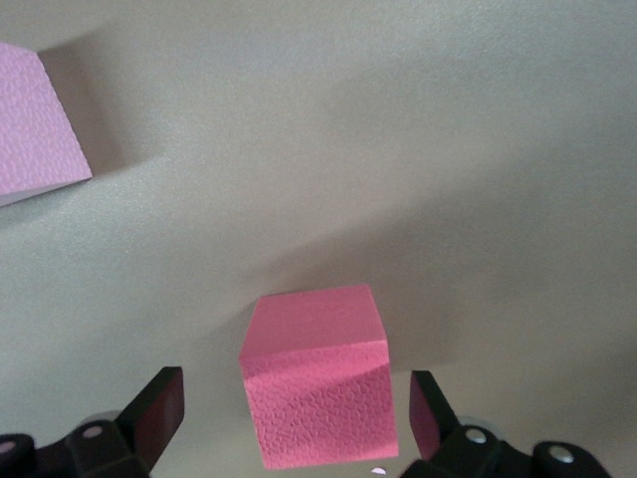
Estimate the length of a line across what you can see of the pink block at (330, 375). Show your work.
Real size: about 5.9 cm
Endpoints: (245, 386), (389, 369)
Size in pixels = sqrt((389 - 245)^2 + (386 - 369)^2) = 145 px
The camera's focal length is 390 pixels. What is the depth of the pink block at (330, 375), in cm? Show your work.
Distance = focal length * real size / size in pixels = 390 * 5.9 / 145 = 15.9 cm
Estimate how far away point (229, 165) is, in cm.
18.8
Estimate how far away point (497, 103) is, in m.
0.180
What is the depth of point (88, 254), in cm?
20.2
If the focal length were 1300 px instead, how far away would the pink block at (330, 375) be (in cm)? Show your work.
Distance = focal length * real size / size in pixels = 1300 * 5.9 / 145 = 52.9 cm
